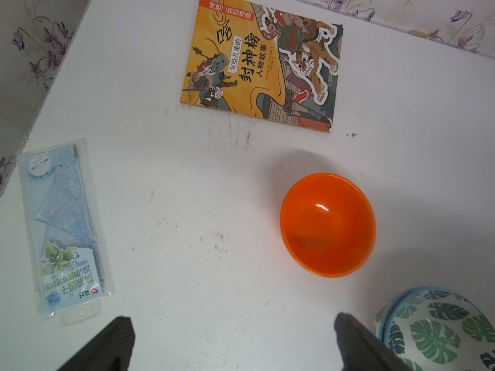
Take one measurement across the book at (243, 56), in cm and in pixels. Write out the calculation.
Actual size ≈ 23.0 cm
Edges: (190, 46), (337, 76)
Size in the image = √((337 - 190)² + (76 - 46)²) = 150 px
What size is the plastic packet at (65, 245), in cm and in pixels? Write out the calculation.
Actual size ≈ 21.7 cm
Edges: (47, 148), (80, 321)
Size in the image = √((80 - 47)² + (321 - 148)²) = 176 px
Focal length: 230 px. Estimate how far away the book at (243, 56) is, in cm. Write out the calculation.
Depth = focal length · actual size / size in the image = 230 · 23.0 / 150 = 35.3 cm
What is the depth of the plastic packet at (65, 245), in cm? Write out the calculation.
Depth = focal length · actual size / size in the image = 230 · 21.7 / 176 = 28.4 cm
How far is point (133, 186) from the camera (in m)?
0.31
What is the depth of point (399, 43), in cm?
38.2
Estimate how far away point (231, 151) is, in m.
0.33
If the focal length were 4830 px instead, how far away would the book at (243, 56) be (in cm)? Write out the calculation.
Depth = focal length · actual size / size in the image = 4830 · 23.0 / 150 = 740.6 cm
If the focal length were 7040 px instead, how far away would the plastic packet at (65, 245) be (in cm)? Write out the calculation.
Depth = focal length · actual size / size in the image = 7040 · 21.7 / 176 = 868.0 cm
